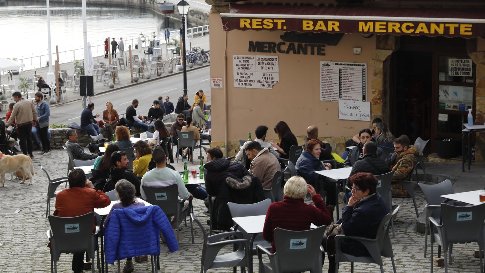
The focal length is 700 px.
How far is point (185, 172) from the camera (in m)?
9.930
